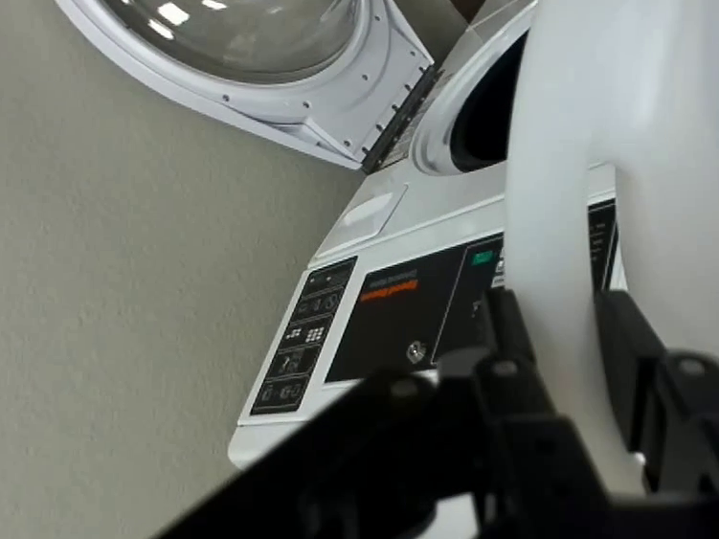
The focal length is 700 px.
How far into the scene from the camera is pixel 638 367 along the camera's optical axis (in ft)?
0.431

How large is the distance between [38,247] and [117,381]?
168mm

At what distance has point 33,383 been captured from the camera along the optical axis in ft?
2.510

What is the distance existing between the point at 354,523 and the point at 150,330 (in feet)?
2.570

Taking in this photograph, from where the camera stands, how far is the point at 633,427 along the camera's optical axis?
13.6 centimetres

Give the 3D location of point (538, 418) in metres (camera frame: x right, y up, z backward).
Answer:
(0.027, -0.022, -0.103)

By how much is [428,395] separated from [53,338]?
74.9 cm

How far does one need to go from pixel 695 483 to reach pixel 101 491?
30.95 inches

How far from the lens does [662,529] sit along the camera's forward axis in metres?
0.087

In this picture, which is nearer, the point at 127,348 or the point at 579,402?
the point at 579,402

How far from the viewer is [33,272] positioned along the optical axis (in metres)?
0.788

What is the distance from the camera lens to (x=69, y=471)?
0.771 m

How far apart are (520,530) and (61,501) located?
78.3 cm

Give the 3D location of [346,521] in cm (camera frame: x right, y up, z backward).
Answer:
(-0.2, -3.6, -10.3)

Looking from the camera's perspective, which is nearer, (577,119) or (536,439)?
(536,439)

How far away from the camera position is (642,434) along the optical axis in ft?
0.435

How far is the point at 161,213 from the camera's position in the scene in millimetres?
893

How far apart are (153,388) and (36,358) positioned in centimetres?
12.9

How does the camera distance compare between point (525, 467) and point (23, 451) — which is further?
point (23, 451)

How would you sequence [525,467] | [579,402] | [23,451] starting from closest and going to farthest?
1. [525,467]
2. [579,402]
3. [23,451]

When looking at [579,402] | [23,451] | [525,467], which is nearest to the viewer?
[525,467]

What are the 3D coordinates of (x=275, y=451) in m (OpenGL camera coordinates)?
(-0.012, -0.026, -0.104)

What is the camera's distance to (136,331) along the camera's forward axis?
0.842 metres
